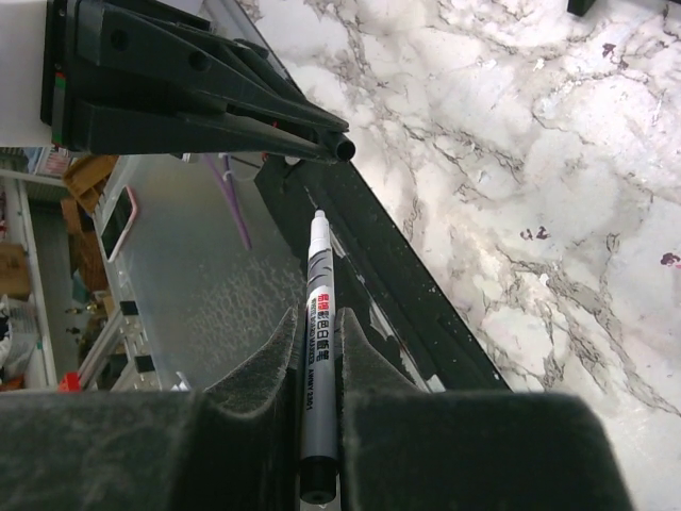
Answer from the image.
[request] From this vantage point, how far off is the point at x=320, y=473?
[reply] That's 8.7 cm.
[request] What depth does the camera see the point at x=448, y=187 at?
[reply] It's about 36.5 cm away.
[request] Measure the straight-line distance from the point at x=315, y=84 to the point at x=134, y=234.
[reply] Looks like 49.8 cm.
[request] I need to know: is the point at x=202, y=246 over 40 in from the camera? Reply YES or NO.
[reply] NO
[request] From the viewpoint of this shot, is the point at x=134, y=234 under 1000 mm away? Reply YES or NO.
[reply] YES
